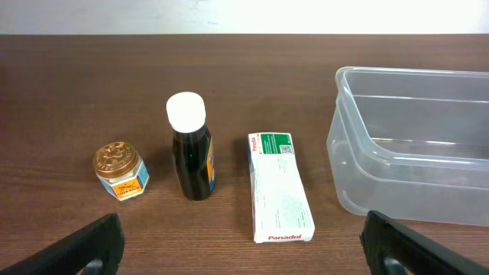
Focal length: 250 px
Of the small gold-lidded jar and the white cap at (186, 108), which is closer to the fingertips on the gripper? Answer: The white cap
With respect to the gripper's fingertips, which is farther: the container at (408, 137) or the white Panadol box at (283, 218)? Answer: The container
